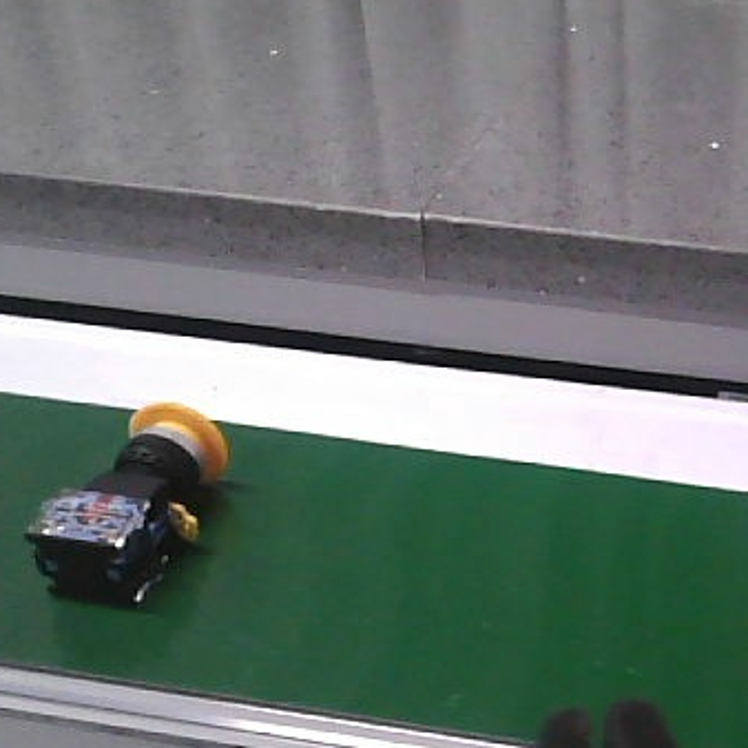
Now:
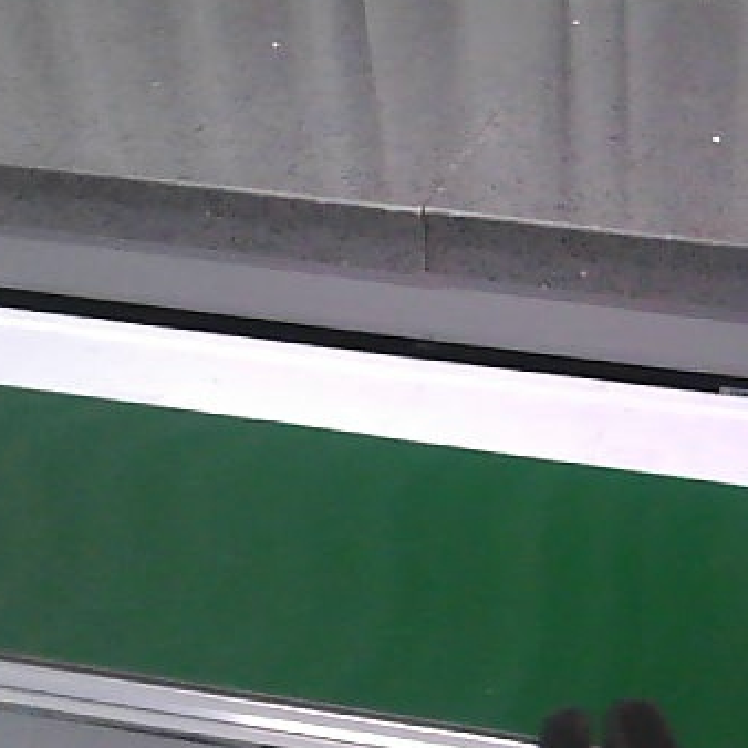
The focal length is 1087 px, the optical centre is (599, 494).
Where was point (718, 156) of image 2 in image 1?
[715, 162]
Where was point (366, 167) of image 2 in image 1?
[365, 173]
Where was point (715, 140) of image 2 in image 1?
[713, 146]
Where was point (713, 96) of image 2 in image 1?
[711, 102]
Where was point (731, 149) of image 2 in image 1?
[729, 155]
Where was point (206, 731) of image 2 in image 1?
[205, 736]
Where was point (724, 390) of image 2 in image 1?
[723, 395]
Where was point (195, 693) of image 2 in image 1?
[194, 699]
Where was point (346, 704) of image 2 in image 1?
[344, 709]
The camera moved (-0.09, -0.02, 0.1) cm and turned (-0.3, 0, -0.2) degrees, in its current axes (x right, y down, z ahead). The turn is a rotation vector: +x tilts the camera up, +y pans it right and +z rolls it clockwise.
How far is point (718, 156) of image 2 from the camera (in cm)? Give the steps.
In image 1: (715, 162)
Lens distortion: small
With the camera's turn undone = (715, 162) rotated by (0.3, 0, 0.2) degrees = (716, 156)
Disparity in x = 716 - 718 = -2 px, too small to triangulate
Estimated depth ~ 68.6 cm
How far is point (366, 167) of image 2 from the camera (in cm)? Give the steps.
In image 1: (365, 173)
Lens distortion: small
With the camera's turn undone = (365, 173) rotated by (0.3, 0, 0.2) degrees = (366, 166)
Disparity in y = 166 - 167 = -1 px, too small to triangulate
Estimated depth ~ 64.1 cm
